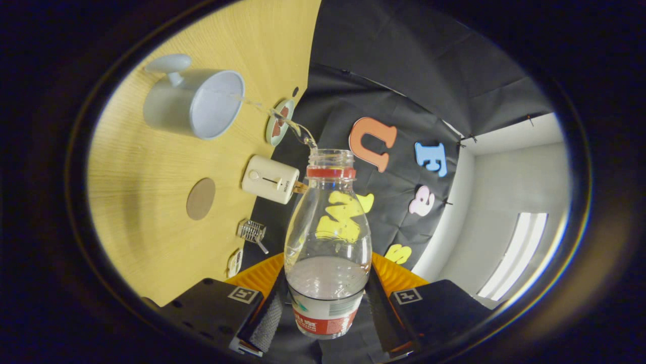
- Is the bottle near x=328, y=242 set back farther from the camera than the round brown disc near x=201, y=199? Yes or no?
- No.
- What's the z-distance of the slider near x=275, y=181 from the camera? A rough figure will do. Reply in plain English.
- In this image, the depth of the slider near x=275, y=181 is roughly 44 cm.
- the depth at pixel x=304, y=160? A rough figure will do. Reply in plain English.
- From where the picture was taken, pixel x=304, y=160 is about 80 cm away.
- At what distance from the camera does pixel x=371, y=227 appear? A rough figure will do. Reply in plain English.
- Pixel x=371, y=227 appears at a camera distance of 98 cm.
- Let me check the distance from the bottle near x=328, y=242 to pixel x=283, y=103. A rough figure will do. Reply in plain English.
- The distance of the bottle near x=328, y=242 from pixel x=283, y=103 is about 54 cm.
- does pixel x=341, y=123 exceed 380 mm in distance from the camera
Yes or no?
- Yes.
